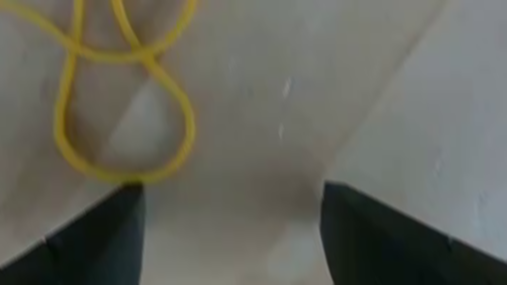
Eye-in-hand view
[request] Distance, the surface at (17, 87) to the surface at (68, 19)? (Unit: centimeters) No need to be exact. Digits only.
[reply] 2
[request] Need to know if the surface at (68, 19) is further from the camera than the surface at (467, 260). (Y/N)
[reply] Y
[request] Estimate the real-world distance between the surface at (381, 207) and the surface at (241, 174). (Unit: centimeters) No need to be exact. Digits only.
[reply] 3
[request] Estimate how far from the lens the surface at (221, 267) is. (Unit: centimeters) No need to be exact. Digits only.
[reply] 11
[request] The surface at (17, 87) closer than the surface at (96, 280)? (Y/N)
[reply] N
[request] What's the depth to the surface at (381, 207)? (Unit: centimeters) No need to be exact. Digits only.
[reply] 9
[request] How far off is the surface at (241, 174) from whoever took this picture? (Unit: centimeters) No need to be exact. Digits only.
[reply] 11
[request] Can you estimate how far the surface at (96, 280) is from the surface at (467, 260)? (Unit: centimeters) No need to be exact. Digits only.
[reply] 6
